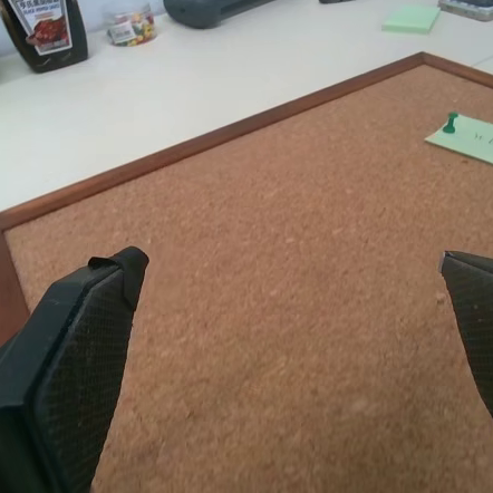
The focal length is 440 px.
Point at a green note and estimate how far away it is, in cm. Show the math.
Pixel: (416, 19)
Endpoints: (389, 17), (435, 21)
Span in pixels = sqrt((435 - 389)^2 + (21 - 17)^2) = 46 px
Real span ≈ 5.4 cm
Distance = focal length * real span / span in pixels = 440 * 5.4 / 46 = 51.7 cm
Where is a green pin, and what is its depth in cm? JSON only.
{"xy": [448, 129], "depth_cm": 30.4}
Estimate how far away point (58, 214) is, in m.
0.27
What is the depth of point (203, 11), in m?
0.54
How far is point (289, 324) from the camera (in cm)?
19.6
